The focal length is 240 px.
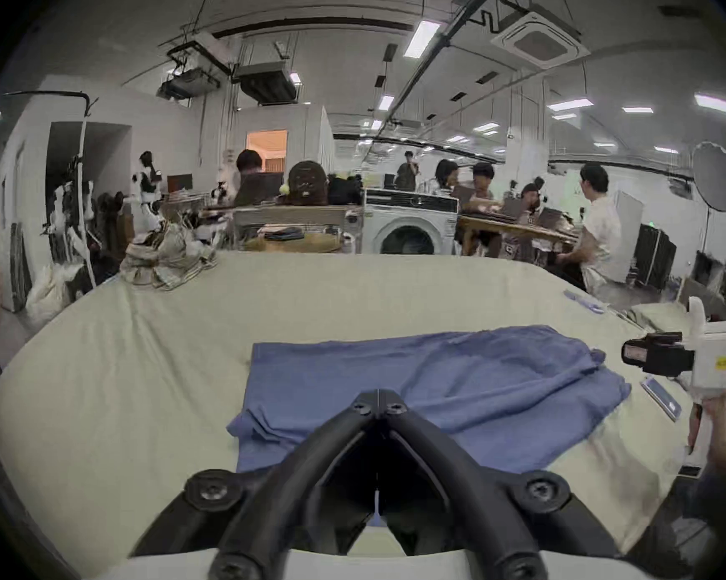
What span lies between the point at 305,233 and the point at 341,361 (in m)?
1.86

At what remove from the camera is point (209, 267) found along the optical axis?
2.353 ft

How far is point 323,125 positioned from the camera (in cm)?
535.8

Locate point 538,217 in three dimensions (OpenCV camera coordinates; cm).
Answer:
(168.8, -70.2, 181.5)

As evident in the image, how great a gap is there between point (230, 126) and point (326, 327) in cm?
668.0

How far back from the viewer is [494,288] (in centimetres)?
71.3

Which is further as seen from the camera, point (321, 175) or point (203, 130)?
point (203, 130)

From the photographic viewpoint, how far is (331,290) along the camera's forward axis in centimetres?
63.4

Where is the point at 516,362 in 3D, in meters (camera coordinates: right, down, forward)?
(0.277, 0.134, 0.358)

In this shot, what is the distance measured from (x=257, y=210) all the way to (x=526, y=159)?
6.86 m

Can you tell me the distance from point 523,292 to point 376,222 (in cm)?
89.9

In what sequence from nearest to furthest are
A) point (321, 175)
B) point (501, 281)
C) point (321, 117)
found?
point (501, 281), point (321, 175), point (321, 117)

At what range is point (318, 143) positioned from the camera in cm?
529.0

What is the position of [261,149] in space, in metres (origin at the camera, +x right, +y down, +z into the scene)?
(-2.646, -3.608, 5.092)

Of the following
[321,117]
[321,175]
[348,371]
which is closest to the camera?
[348,371]

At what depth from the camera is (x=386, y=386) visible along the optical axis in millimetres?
316

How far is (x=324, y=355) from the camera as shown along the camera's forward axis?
0.37 m

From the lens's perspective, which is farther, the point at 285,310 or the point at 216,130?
the point at 216,130

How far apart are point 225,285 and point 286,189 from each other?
0.83m

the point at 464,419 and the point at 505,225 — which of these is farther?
the point at 505,225

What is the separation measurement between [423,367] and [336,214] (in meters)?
1.18

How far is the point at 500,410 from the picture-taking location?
26.2cm

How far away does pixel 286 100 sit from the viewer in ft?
14.90
